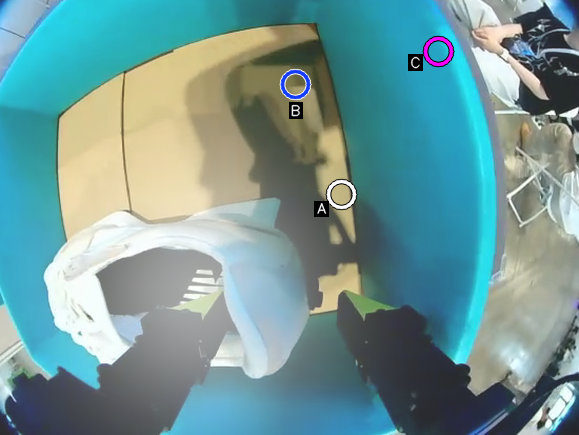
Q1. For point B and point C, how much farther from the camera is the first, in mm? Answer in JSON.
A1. {"result_mm": 122}

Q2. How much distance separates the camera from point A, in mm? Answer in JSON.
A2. {"result_mm": 180}

